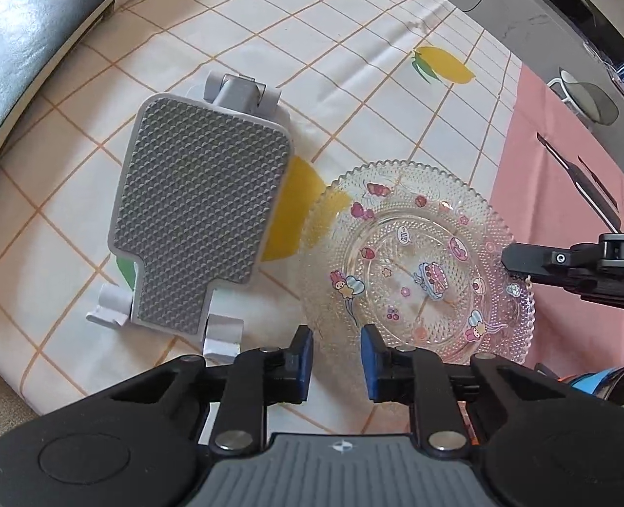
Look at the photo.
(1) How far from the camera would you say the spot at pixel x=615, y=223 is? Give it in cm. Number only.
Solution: 32.6
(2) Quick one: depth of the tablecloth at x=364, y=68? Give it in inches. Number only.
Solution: 10.0
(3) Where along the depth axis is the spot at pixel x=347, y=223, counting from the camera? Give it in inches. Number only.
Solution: 7.6
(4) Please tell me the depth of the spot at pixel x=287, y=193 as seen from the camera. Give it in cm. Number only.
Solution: 19.3
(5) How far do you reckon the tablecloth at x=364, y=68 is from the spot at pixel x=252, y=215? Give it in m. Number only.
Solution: 0.185
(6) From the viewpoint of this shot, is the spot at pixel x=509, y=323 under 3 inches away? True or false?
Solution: false
